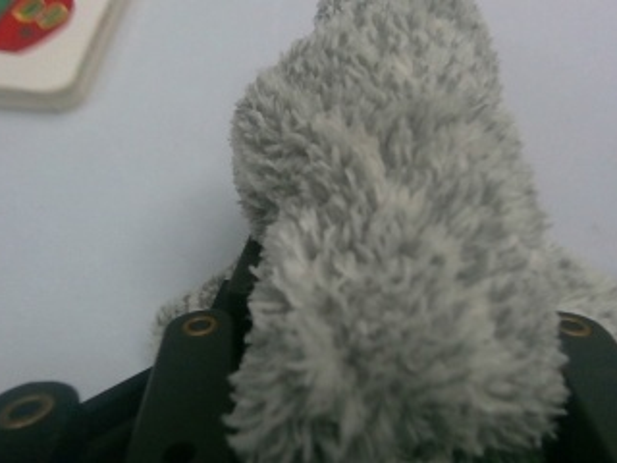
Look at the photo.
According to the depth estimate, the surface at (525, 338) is 6.0cm from the camera.
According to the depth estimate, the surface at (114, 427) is 6.7cm from the camera.
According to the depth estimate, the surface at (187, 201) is 15.0cm from the camera.
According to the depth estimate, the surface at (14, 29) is 17.3cm from the camera.
